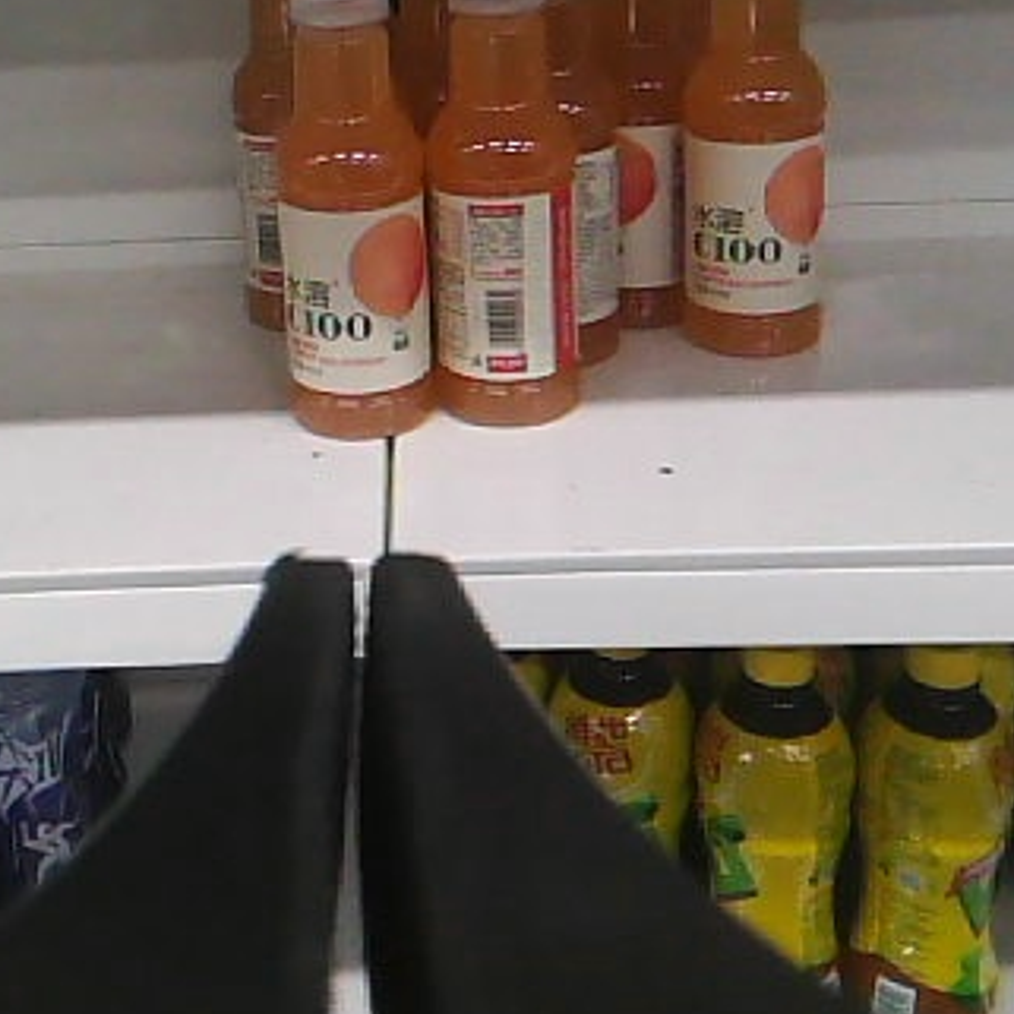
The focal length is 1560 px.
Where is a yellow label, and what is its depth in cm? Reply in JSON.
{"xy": [775, 794], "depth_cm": 66.8}
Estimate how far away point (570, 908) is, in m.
0.072
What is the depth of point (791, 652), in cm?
66.9
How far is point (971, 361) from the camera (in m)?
0.710
